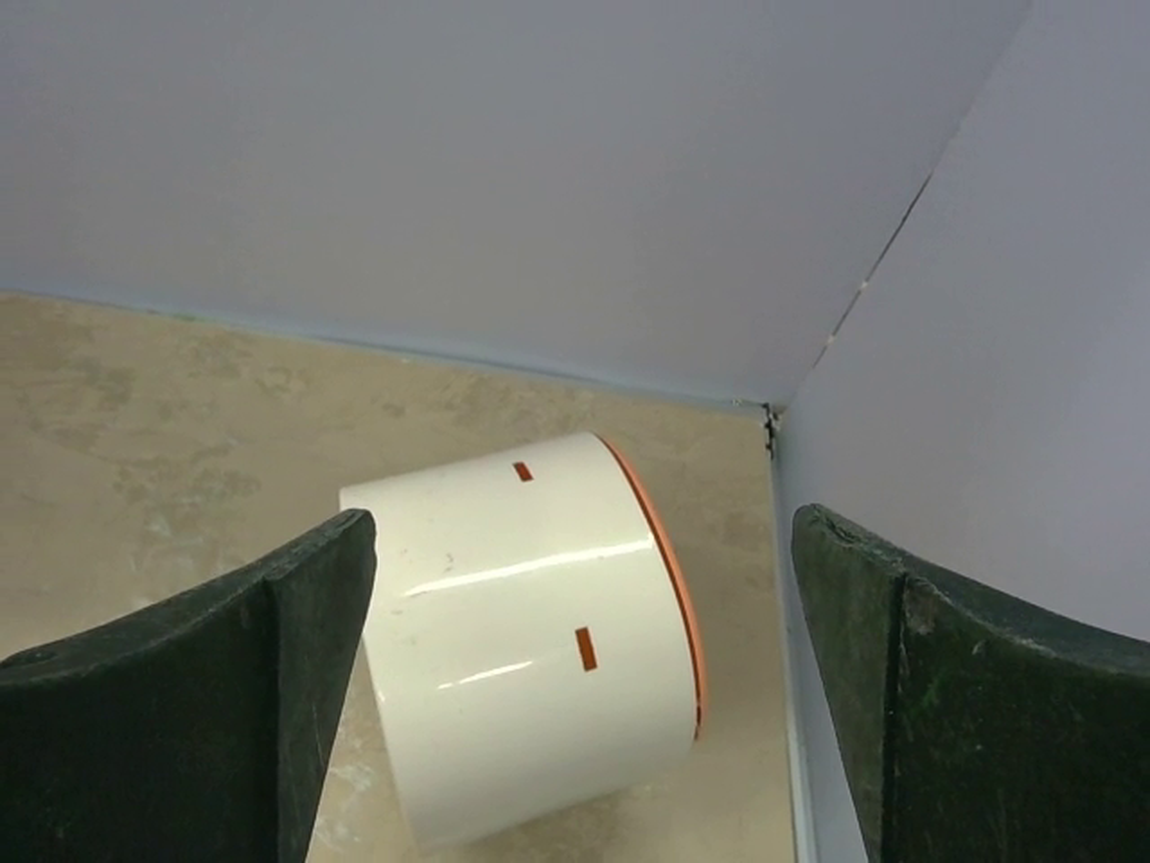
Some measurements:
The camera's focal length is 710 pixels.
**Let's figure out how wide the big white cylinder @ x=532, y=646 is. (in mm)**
About 168 mm.

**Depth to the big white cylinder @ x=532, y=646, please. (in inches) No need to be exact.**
About 14 in.

